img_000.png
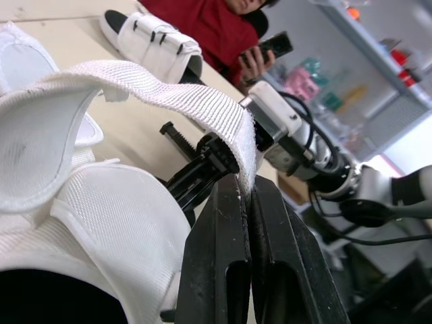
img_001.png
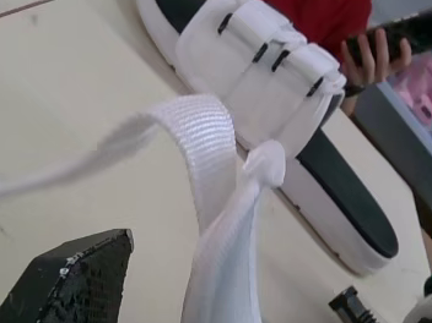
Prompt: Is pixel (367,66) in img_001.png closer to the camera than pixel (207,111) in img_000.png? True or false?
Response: False

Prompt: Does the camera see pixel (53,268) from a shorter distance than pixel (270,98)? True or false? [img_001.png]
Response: True

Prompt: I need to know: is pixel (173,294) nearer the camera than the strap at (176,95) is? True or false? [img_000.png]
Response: False

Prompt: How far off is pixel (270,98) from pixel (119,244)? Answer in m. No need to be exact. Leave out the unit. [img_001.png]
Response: 0.22

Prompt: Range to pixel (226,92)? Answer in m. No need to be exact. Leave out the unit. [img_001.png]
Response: 0.30

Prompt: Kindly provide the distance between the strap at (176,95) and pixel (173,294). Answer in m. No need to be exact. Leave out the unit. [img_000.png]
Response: 0.09

